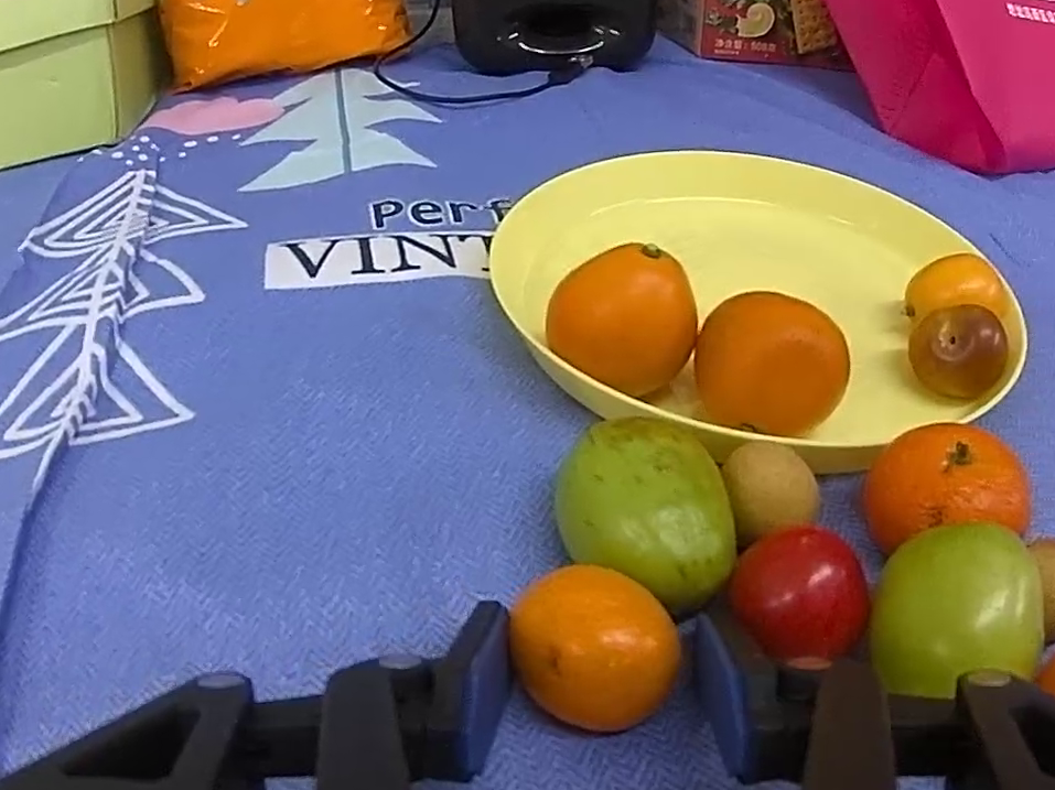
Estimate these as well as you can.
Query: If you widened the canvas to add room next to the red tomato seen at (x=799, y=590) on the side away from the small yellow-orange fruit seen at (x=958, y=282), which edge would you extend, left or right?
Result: Left
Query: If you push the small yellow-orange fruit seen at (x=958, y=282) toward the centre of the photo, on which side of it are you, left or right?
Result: Right
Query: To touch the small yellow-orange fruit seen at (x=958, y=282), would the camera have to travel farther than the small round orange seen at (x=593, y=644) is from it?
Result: Yes
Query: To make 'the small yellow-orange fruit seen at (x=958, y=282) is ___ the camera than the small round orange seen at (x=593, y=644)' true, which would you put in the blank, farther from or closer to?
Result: Farther from
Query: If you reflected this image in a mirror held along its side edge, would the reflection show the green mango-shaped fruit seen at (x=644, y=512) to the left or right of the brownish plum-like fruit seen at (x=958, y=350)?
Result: Right
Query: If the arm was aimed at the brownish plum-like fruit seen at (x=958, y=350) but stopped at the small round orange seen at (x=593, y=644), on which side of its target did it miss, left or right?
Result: Left
